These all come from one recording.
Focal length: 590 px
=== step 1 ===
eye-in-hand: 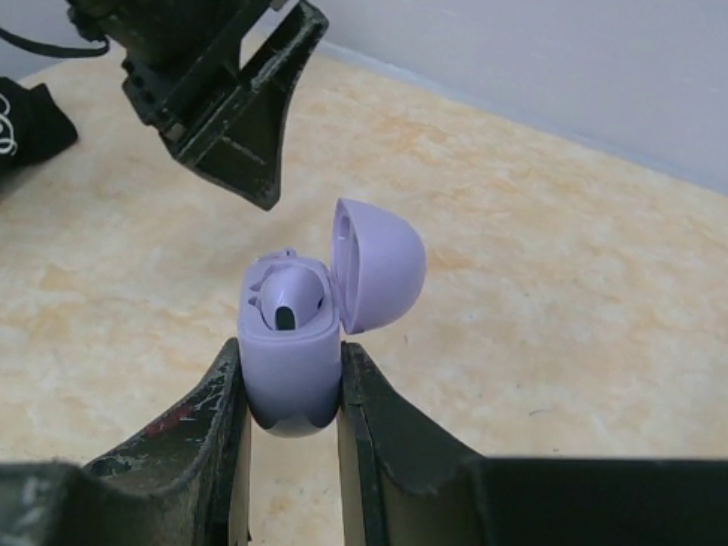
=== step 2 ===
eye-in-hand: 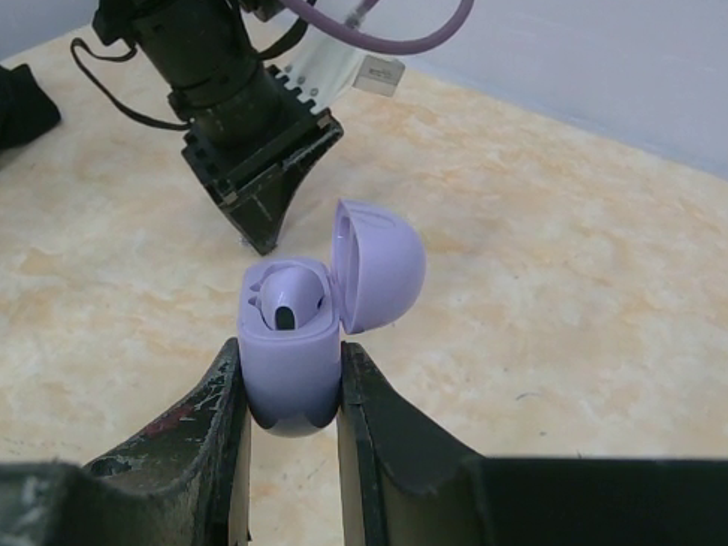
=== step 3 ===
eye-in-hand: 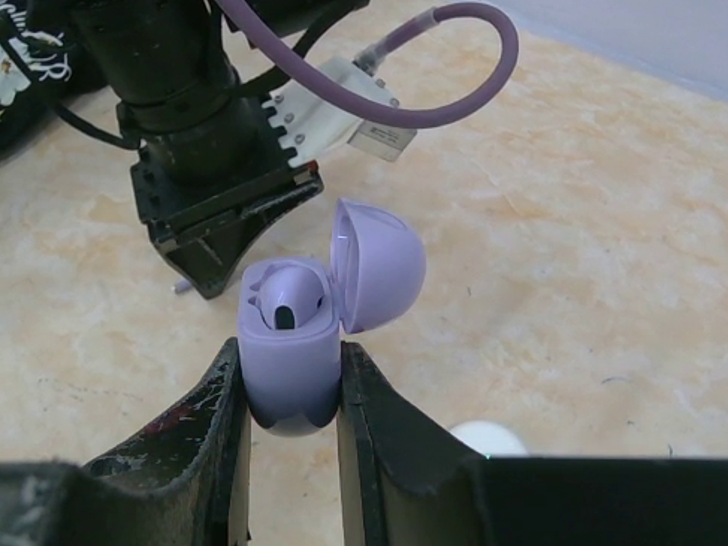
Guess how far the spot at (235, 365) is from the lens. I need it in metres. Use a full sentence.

Looking through the camera, the spot at (235, 365) is about 0.123 m away.

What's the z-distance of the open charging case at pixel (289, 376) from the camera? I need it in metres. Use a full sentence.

From where the picture was taken, the open charging case at pixel (289, 376) is about 0.108 m away.

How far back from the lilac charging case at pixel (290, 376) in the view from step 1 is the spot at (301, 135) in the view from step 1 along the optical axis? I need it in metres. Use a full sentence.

The extra depth of the spot at (301, 135) in the view from step 1 over the lilac charging case at pixel (290, 376) in the view from step 1 is 0.512 m.

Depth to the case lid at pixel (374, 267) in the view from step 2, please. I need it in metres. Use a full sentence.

The range from the camera to the case lid at pixel (374, 267) in the view from step 2 is 0.110 m.

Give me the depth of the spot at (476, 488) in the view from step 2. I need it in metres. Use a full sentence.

The range from the camera to the spot at (476, 488) in the view from step 2 is 0.039 m.

